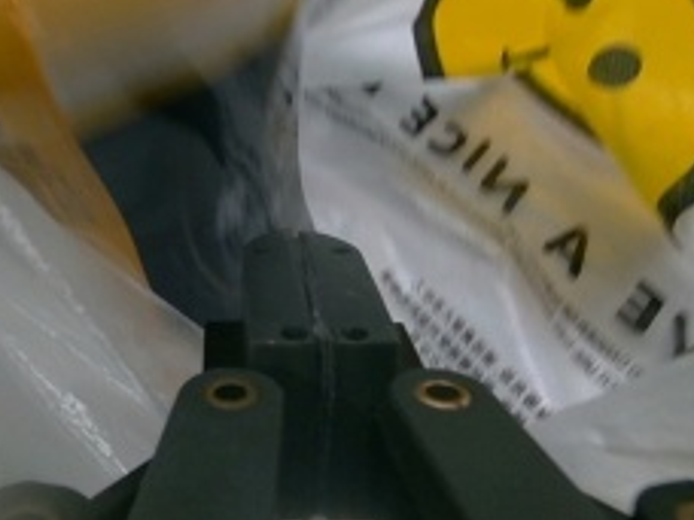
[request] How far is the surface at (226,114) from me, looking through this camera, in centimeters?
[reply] Depth: 8.6 centimeters.
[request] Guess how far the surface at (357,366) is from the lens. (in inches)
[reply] Depth: 3.2 inches.
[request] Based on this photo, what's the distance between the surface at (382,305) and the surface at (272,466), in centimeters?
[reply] Best guess: 3.5 centimeters.
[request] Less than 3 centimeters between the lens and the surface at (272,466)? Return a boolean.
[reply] false
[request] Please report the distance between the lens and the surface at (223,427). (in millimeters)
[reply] Depth: 65 millimeters.
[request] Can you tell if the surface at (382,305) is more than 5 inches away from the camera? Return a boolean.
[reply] false
